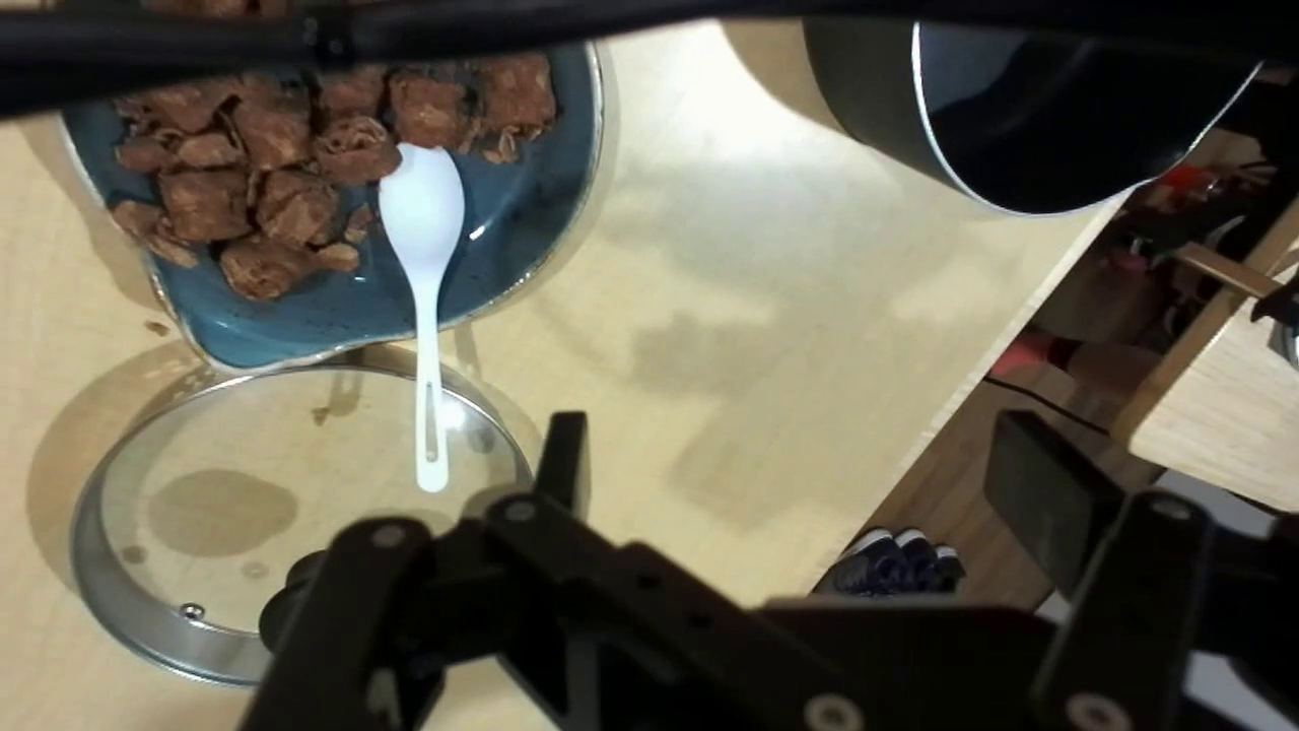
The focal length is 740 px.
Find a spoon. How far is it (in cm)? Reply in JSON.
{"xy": [427, 234], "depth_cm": 31.2}
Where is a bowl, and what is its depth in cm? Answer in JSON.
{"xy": [507, 245], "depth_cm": 33.0}
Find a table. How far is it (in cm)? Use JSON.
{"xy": [802, 467], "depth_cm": 50.9}
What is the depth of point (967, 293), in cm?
47.6
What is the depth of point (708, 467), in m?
0.477
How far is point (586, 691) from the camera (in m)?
0.098
